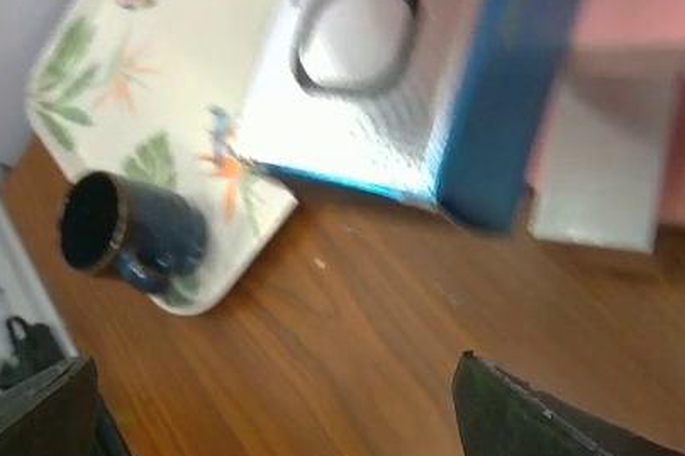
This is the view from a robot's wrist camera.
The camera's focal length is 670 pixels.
I want a half-size crop that includes the dark cup. Which half do I discard, right or left?
A: right B: left
Answer: A: right
Which way should the camera turn, right or left, for the dark cup to leave the frame before whatever is at the centre of the current view does?
A: left B: right
Answer: B: right
